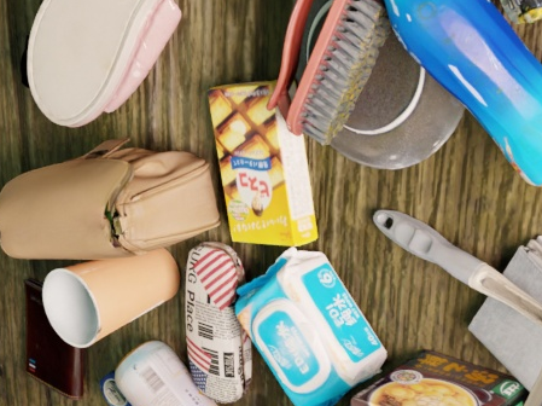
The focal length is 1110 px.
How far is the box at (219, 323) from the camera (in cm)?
107.4
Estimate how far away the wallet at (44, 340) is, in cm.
126.5
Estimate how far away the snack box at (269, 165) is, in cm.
96.6
